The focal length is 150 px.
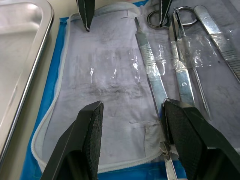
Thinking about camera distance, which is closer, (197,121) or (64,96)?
(197,121)

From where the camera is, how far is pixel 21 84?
0.12m

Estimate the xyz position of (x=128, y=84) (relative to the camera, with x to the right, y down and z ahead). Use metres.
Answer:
(0.006, -0.004, 0.118)

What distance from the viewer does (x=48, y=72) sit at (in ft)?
0.46

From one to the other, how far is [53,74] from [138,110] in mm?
86

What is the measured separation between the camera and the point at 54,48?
0.519 feet

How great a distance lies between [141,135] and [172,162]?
24 millimetres

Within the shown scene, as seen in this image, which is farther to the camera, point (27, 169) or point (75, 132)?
point (27, 169)

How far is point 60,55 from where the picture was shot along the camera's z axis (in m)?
0.15

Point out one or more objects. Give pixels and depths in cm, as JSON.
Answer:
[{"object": "slim flat handle", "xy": [149, 63], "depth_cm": 12.4}]

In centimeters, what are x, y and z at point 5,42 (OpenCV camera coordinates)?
(-15.3, -6.1, 19.4)

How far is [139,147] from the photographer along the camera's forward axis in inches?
3.80

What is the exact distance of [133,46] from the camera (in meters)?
0.14

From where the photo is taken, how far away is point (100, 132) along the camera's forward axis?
8.0cm

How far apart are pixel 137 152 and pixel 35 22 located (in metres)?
0.20

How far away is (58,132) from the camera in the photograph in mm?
108

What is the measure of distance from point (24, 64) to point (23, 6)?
9.9 centimetres

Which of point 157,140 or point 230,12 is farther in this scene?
point 230,12
